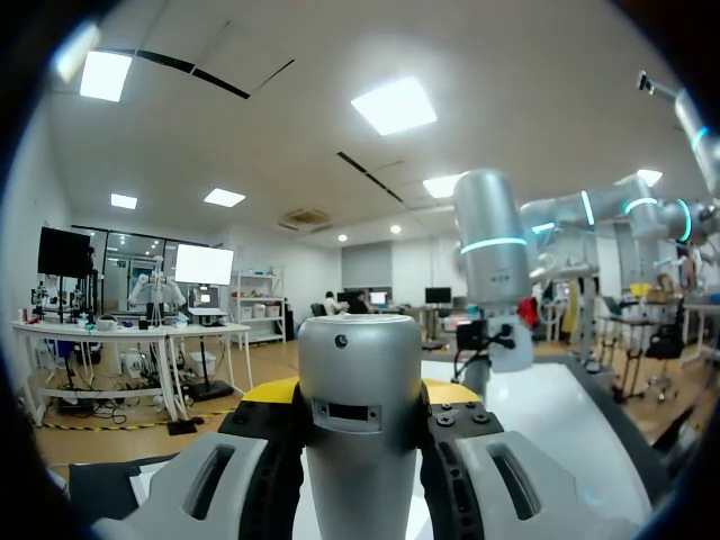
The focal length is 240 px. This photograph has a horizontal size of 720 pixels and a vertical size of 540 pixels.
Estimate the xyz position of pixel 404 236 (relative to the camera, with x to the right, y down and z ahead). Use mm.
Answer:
(948, -1006, 5707)

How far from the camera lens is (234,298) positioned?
425.2cm

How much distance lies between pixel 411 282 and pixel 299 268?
9.068 ft

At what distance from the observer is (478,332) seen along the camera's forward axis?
27.6cm

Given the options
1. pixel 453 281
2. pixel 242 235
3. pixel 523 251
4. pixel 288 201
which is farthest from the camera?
pixel 453 281

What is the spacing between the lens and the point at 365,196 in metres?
3.728

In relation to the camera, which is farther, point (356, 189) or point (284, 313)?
point (284, 313)

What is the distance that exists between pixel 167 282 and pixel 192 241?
3.078 meters

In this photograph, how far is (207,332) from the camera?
60.79 inches

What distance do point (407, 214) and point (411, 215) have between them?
0.276 feet

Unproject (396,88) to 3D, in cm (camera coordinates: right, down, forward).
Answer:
(24.4, -149.3, 142.5)

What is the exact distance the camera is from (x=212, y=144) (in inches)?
76.54

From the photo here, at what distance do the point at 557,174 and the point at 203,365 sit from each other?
16.626 feet

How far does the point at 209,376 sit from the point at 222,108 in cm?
294.3

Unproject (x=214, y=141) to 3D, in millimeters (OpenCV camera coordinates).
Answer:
(-1655, -1500, 1900)

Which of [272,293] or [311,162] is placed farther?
[272,293]

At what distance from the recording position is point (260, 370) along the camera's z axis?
9.427ft

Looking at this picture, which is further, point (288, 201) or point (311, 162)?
point (288, 201)

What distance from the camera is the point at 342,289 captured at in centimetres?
634.6

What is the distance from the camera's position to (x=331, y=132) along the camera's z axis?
211.6 cm

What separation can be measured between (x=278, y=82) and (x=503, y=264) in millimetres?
2097

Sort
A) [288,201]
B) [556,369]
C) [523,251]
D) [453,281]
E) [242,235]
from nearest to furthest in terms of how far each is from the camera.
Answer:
[523,251] < [556,369] < [288,201] < [242,235] < [453,281]

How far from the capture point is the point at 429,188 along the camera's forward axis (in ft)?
10.951
